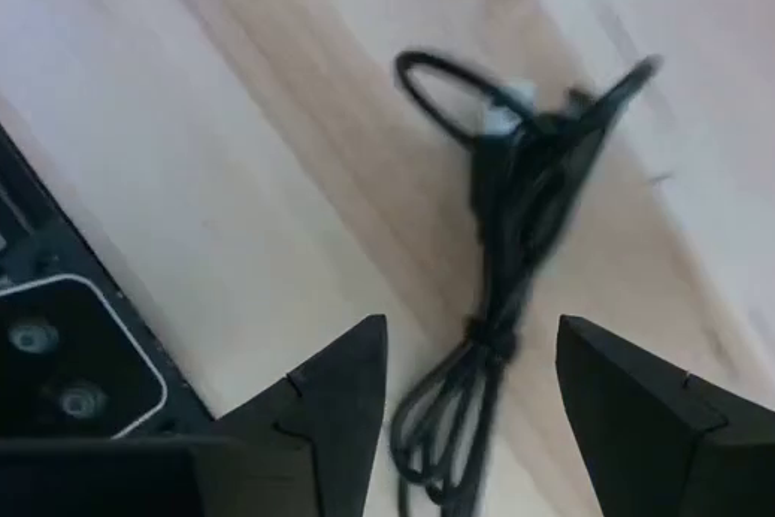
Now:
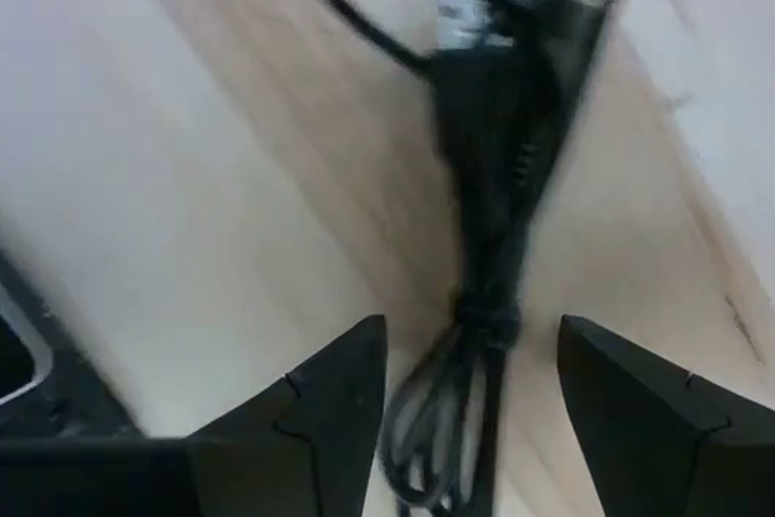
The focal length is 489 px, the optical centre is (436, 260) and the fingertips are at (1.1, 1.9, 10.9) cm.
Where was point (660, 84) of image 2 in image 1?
[648, 163]
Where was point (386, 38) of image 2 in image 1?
[448, 122]
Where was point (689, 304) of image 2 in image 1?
[676, 331]
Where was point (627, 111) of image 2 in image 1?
[623, 182]
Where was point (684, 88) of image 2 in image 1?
[667, 166]
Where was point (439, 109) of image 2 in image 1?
[474, 171]
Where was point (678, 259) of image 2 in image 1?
[666, 296]
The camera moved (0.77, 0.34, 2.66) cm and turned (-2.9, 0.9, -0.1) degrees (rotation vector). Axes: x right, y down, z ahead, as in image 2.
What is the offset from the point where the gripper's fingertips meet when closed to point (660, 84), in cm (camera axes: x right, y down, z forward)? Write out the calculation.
Same point in image 1: (648, 163)
Lens distortion: small
Without the rotation = (648, 163) rotated by (2.9, -0.9, 0.1) degrees = (641, 138)
Parallax in y = 138 - 84 = 54 px
Pixels from centre = 138 - 260 = -122 px
Depth = (focal length · move down - pixels from centre · move ahead) / parallax = (489 · 0.34 - (-122) · 2.66) / 54 = (166.26 - (-324.52)) / 54 = 490.78 / 54 = 9.1 cm
Right of the camera = (x - centre x) · depth / focal length = (660 - 436) · 9.1 / 489 = 4.2 cm
Down from the camera = (y - centre y) · depth / focal length = (84 - 260) · 9.1 / 489 = -3.3 cm
Offset = (right, down, depth) - fingertips = (4.2, -3.3, 9.1) - (1.1, 1.9, 10.9) = (3.1, -5.2, -1.8) cm
Between the fingers? no
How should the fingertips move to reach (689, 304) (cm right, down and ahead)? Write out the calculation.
Same point in image 1: (676, 331)
Lens distortion: small
Without the rotation = (676, 331) rotated by (2.9, -0.9, 0.1) degrees = (665, 306)
Parallax in x = 665 - 689 = -24 px
Pixels from centre = 665 - 436 = 229 px
Depth = (focal length · move right - pixels from centre · move ahead) / parallax = (489 · 0.77 - 229 · 2.66) / (-24) = (376.53 - 609.14) / (-24) = -232.61 / (-24) = 9.7 cm
Right of the camera = (x - centre x) · depth / focal length = (689 - 436) · 9.7 / 489 = 5.0 cm
Down from the camera = (y - centre y) · depth / focal length = (304 - 260) · 9.7 / 489 = 0.9 cm
Offset = (right, down, depth) - fingertips = (5.0, 0.9, 9.7) - (1.1, 1.9, 10.9) = (3.9, -1.0, -1.2) cm
Between the fingers? maybe
